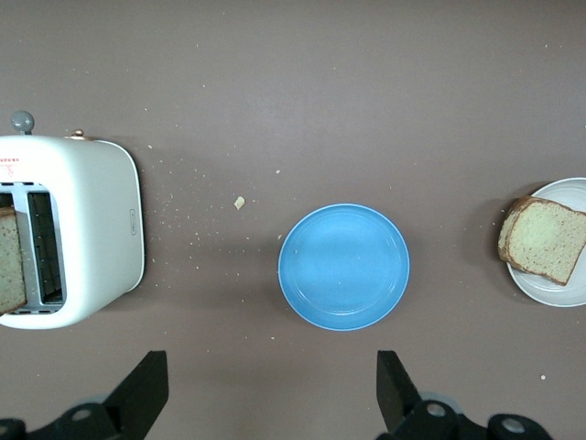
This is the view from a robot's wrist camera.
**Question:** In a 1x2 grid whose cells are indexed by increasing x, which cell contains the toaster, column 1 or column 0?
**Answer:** column 0

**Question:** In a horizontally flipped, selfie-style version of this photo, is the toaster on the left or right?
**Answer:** right

